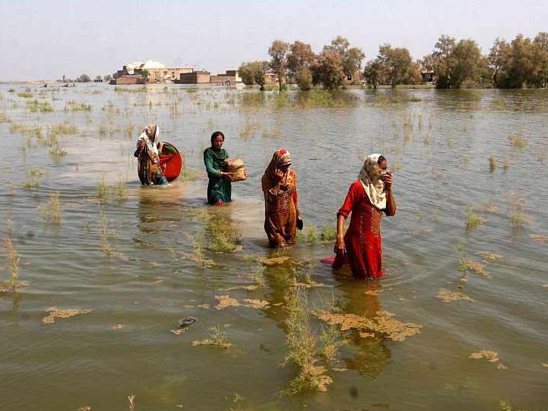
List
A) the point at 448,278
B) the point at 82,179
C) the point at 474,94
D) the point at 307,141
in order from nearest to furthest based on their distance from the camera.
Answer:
1. the point at 448,278
2. the point at 82,179
3. the point at 307,141
4. the point at 474,94

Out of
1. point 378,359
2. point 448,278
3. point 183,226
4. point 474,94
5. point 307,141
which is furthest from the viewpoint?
point 474,94

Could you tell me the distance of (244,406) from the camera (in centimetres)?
362

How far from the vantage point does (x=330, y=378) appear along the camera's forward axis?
3.93 metres

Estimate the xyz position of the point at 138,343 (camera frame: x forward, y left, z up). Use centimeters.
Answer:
(444, 111, -113)

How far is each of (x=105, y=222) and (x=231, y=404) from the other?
196 inches

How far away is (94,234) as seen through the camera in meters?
7.50

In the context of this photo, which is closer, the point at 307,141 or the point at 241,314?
the point at 241,314

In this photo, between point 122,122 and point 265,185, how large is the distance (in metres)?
18.3

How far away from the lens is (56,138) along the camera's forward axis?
59.8ft

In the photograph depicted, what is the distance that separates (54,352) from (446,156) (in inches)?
460

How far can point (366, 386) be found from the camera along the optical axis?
385cm

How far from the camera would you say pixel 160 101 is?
37974 millimetres

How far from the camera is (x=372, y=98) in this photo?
4008 cm

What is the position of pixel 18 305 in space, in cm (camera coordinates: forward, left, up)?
(511, 241, -94)

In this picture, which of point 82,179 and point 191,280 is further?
point 82,179

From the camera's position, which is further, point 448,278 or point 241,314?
point 448,278

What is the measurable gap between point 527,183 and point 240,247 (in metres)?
6.59

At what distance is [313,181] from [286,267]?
5258 mm

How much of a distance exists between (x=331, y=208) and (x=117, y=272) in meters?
4.26

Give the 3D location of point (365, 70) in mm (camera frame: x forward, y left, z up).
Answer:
(59918, -10229, 14986)

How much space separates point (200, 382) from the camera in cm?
389

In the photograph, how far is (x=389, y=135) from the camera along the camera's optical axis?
18.2 m
